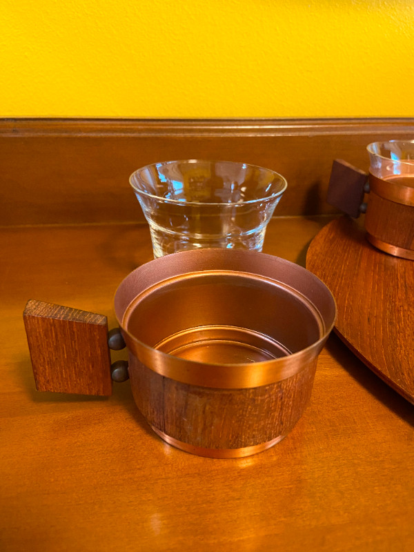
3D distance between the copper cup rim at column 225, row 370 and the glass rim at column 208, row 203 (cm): 15.5
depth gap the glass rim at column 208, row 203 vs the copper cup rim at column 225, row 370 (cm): 13.8
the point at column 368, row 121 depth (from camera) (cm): 44.7
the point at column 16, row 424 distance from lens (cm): 25.9
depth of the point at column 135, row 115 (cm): 40.7
